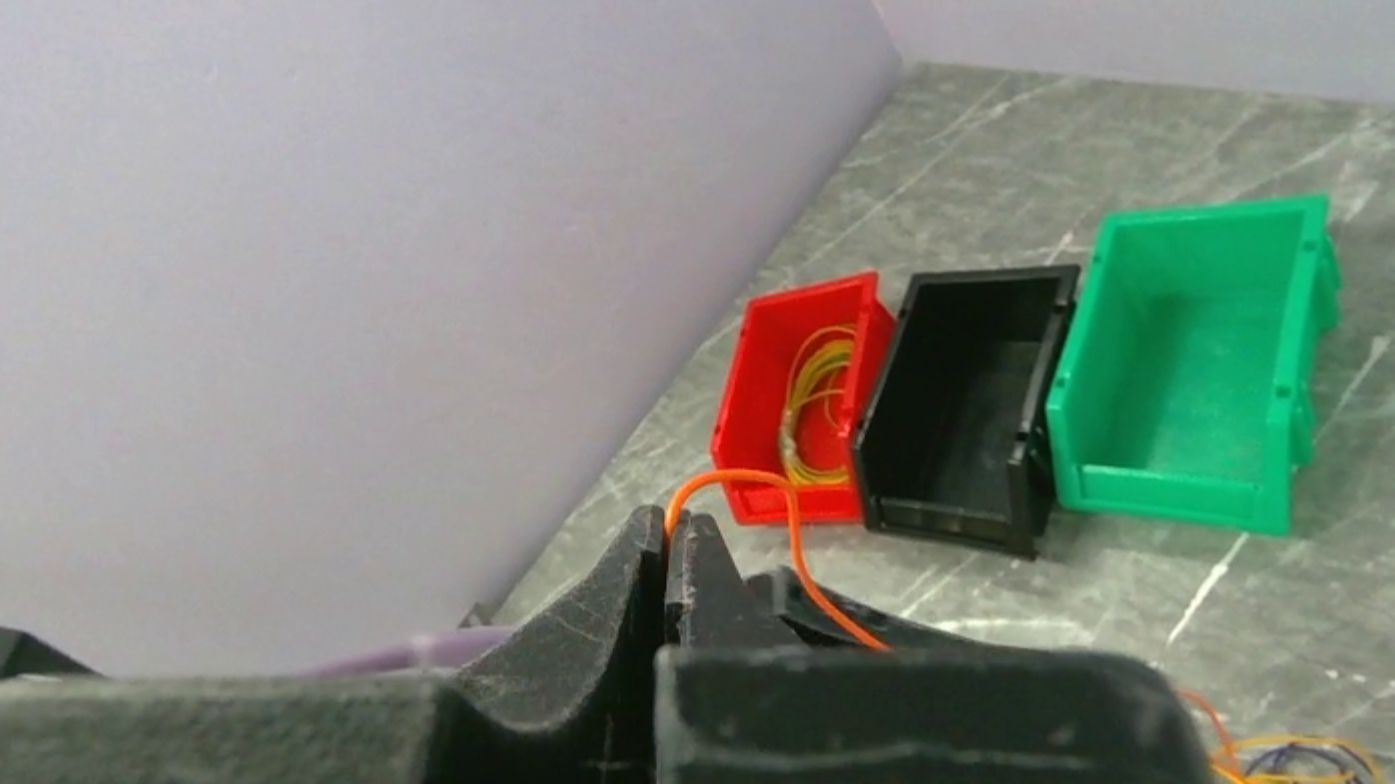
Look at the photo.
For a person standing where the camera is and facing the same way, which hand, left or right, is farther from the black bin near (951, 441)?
Left
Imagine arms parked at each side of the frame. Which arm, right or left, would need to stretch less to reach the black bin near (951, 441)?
Right
